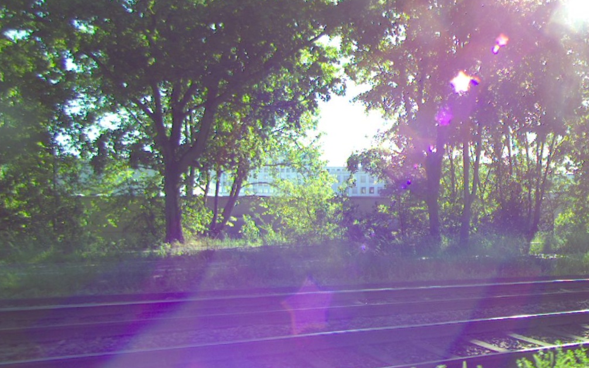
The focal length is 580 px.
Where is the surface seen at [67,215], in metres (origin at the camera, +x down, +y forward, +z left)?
(1.53, 30.40, 10.96)

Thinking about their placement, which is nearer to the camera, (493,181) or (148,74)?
(148,74)

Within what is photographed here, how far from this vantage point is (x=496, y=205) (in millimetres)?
30089

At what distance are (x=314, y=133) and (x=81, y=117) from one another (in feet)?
48.4

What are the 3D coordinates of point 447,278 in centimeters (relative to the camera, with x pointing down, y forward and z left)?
(180, 1110, -304)

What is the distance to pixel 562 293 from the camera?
30.7 feet

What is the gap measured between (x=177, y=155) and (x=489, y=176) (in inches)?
680

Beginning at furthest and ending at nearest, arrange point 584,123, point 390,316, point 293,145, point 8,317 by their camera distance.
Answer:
point 293,145, point 584,123, point 8,317, point 390,316

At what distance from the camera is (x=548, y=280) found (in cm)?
1114

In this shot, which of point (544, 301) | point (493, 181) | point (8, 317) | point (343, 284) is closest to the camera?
point (8, 317)

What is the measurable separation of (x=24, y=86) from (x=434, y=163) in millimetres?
20748

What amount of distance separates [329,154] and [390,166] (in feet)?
43.1

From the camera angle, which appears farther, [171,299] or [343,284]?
[343,284]

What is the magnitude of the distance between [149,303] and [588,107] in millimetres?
26781

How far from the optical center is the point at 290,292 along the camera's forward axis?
9092mm

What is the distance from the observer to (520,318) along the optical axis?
7.04 meters

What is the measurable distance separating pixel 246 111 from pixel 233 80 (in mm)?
3390

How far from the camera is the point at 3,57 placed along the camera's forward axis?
95.4 ft

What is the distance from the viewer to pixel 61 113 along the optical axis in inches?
1220

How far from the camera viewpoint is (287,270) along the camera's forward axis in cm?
1060

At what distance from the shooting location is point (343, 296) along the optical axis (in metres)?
9.37

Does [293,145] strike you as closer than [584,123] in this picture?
No

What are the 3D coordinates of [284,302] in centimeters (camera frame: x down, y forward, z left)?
(175, 891, 13)
